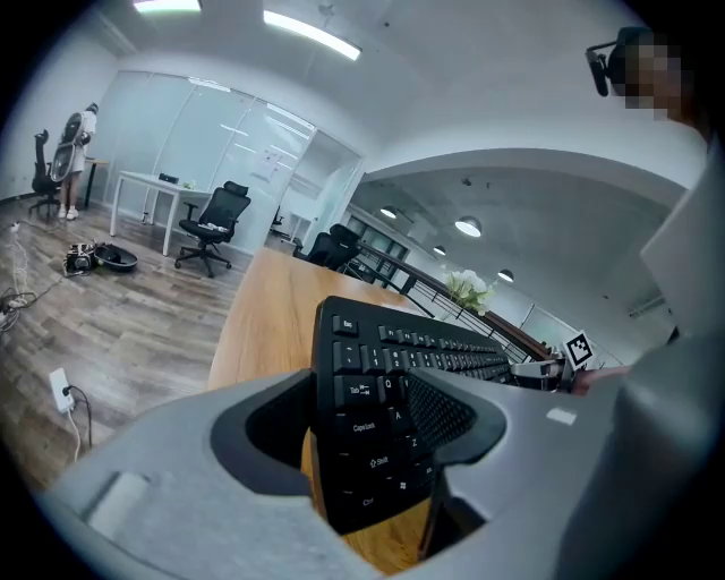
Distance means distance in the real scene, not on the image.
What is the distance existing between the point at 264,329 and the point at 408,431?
11.89 inches

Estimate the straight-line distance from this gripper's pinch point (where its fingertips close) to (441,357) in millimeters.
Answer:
65

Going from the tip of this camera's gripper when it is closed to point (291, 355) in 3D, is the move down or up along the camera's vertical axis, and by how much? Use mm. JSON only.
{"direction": "down", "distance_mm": 67}

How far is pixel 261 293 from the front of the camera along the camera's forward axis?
400 mm

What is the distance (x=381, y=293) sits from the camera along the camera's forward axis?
3.169 feet

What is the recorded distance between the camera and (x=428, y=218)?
5.475 m

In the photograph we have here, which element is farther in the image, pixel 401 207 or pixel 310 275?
pixel 401 207

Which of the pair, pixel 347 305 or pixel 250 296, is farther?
pixel 250 296

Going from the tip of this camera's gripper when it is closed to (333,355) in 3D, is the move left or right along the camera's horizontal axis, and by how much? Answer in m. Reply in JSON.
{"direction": "left", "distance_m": 0.026}

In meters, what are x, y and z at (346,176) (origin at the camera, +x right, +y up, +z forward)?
(-0.303, 2.152, 2.949)

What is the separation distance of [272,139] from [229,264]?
2.028 metres

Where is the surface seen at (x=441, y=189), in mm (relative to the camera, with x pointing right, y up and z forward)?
(1990, 2456, 3721)

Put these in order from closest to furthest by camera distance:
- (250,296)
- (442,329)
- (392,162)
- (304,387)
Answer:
1. (304,387)
2. (442,329)
3. (250,296)
4. (392,162)

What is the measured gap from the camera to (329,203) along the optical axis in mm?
3274

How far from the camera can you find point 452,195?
3.654m

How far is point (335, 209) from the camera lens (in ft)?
9.555

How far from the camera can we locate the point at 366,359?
0.107 meters

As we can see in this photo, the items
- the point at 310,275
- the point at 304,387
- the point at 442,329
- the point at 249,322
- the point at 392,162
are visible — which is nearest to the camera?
the point at 304,387

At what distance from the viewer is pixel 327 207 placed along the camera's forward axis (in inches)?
127.81

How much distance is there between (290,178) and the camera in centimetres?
237.7

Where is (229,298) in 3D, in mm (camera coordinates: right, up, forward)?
(-1259, -105, 1388)

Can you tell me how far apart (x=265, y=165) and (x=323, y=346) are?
315.5cm

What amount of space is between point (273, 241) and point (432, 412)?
16.308ft

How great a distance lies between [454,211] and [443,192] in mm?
809

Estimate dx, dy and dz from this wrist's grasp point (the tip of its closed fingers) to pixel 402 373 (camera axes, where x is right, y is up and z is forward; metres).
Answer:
(0.021, -0.008, 0.002)

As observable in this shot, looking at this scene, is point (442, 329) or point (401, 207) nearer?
point (442, 329)

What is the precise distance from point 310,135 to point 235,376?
3.350 metres
